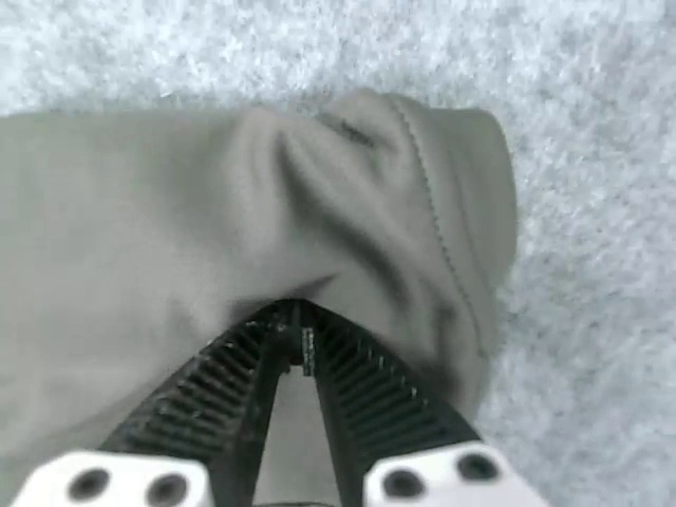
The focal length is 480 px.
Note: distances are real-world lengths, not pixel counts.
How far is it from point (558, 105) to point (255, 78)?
0.231ft

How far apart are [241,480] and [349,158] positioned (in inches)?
2.73

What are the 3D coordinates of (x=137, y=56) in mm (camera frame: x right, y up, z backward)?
(-44, 43, -110)

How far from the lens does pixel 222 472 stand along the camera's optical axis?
0.080 m

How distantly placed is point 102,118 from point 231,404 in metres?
0.072

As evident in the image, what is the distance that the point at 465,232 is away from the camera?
115 millimetres

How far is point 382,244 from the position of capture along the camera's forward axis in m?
0.116

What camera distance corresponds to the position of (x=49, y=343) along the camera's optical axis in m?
0.128

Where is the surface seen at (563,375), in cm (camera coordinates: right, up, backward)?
(6.4, -3.5, -13.3)

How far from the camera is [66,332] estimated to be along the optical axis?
127 millimetres

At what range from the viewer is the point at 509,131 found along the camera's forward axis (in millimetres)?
113

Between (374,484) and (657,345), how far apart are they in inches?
3.91

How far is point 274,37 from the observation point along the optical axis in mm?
108

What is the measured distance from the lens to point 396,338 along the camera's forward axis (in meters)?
0.124

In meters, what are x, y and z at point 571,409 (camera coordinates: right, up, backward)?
(0.068, -0.046, -0.136)

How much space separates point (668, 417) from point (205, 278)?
5.33 inches

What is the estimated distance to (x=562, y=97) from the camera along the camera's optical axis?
0.364ft

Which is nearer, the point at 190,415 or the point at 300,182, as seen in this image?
the point at 190,415

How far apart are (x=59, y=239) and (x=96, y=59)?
4.4 cm

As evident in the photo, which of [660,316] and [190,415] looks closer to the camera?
[190,415]
